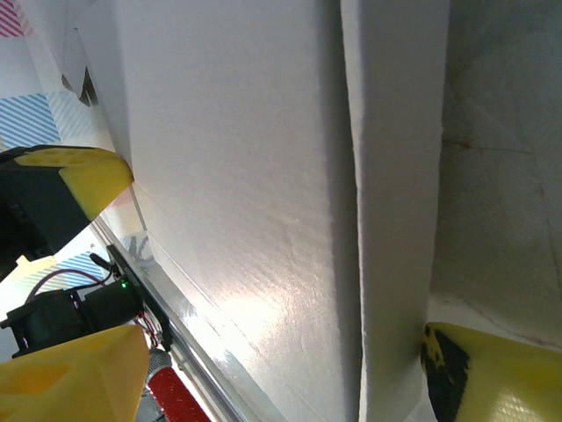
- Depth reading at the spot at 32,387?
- 71mm
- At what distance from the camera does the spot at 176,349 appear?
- 445mm
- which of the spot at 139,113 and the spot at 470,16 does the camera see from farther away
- the spot at 139,113
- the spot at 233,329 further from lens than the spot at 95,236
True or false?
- false
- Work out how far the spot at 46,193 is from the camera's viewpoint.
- 197mm
